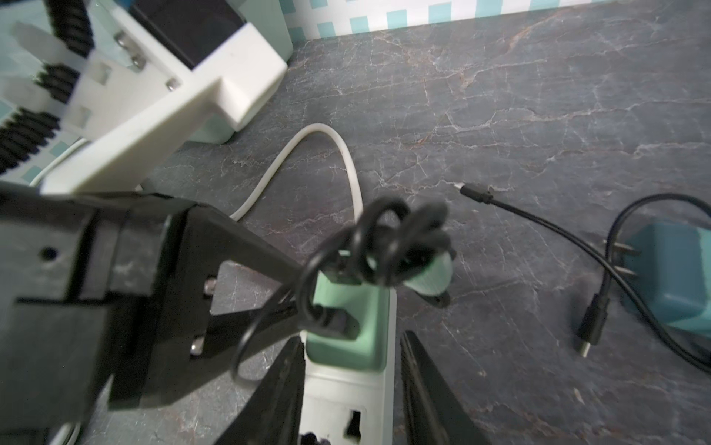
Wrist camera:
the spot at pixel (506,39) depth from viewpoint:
10.4 in
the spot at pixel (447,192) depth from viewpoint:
7.7 in
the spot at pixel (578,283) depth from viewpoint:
5.6 in
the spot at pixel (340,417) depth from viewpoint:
4.6 in
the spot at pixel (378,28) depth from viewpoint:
15.4 in
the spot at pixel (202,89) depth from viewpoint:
3.6 in
